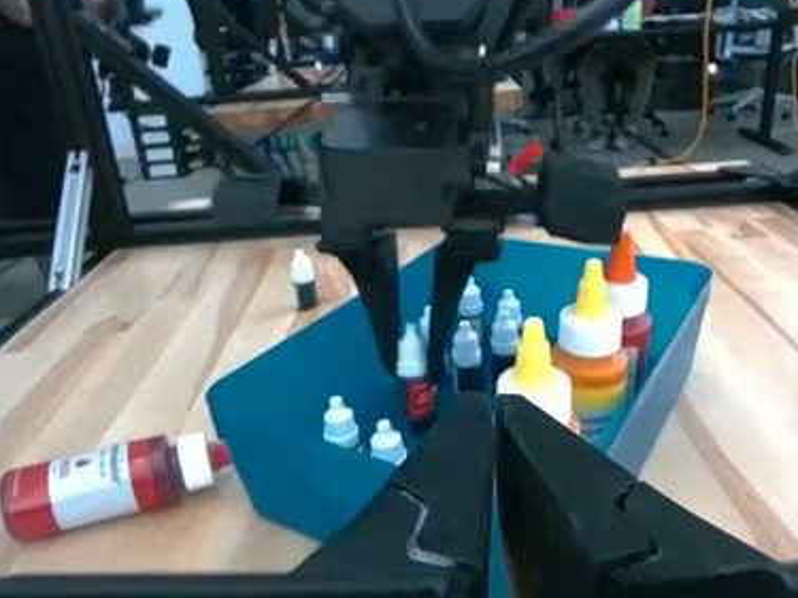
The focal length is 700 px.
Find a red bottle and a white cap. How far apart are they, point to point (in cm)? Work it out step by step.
Red bottle: at (64, 494), depth ≈ 32.2 cm
White cap: at (339, 420), depth ≈ 34.1 cm
Difference in the image plane ≈ 13.0 cm
Depth difference = 34.1 - 32.2 = 1.9 cm
Distance = √(difference in the image plane² + depth difference²) = √(13.0² + 1.9²) = 13.1 cm
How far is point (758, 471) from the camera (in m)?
0.347
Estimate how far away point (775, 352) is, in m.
0.452
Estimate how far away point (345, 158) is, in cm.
24.6
